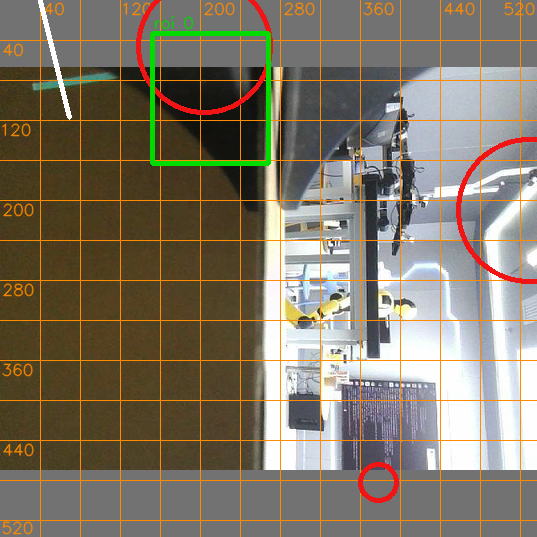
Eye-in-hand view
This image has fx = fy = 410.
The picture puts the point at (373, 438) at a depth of 4.77 m.
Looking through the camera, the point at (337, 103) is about 0.07 m away.
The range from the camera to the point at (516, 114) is 3.52 m.
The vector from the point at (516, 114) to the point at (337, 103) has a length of 4.26 m.
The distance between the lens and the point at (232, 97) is 0.07 m.
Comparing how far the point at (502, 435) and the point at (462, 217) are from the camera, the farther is the point at (462, 217).
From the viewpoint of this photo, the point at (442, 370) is 4.84 m away.
